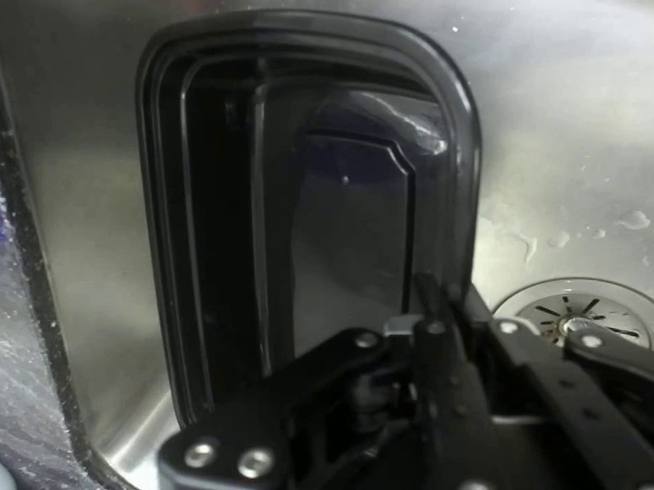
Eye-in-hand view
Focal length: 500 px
<question>Estimate the distance between the camera and the steel sink @ (588,137). [cm]</question>
<answer>23.4</answer>
<question>Estimate the distance between the camera and pixel (553,307). [cm]</question>
<answer>29.3</answer>
<question>Estimate the distance between the camera and pixel (556,351). [cm]</question>
<answer>11.6</answer>
